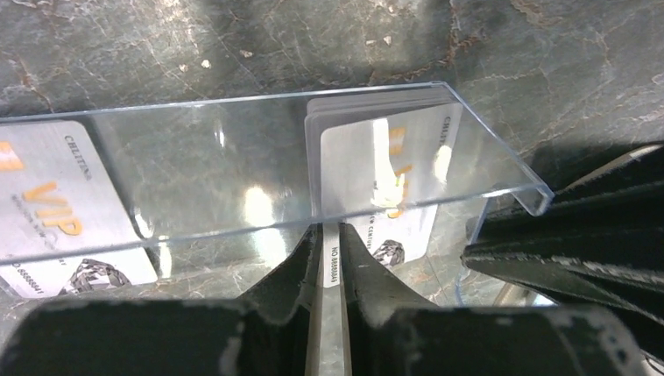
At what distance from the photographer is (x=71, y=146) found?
0.130m

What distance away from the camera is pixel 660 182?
95mm

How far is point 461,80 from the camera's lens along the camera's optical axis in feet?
0.474

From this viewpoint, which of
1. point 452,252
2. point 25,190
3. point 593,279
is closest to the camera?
point 593,279

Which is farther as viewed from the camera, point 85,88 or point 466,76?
point 466,76

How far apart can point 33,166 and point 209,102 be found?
0.212ft

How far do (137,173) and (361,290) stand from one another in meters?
0.104

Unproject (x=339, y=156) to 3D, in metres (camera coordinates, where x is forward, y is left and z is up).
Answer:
(0.136, -0.003, 0.011)

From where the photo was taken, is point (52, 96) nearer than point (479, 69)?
Yes

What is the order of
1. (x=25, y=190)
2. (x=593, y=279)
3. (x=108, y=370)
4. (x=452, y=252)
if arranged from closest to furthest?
(x=108, y=370), (x=593, y=279), (x=25, y=190), (x=452, y=252)

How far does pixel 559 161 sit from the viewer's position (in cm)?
18.6

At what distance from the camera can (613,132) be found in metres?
0.180

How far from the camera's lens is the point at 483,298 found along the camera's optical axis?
265mm

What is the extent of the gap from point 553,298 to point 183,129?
5.75 inches

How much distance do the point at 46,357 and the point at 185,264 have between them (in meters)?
0.160

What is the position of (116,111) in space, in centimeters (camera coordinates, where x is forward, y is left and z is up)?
(12.7, 7.2, 2.5)

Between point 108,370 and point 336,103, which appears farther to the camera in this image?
point 336,103

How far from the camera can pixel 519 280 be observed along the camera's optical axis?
0.135m

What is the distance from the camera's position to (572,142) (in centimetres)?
17.9

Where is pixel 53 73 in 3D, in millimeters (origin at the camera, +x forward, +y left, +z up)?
(116, 85, 35)

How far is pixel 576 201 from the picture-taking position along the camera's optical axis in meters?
0.111

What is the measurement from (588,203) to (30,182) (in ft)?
0.600

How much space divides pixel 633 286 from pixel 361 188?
89 mm
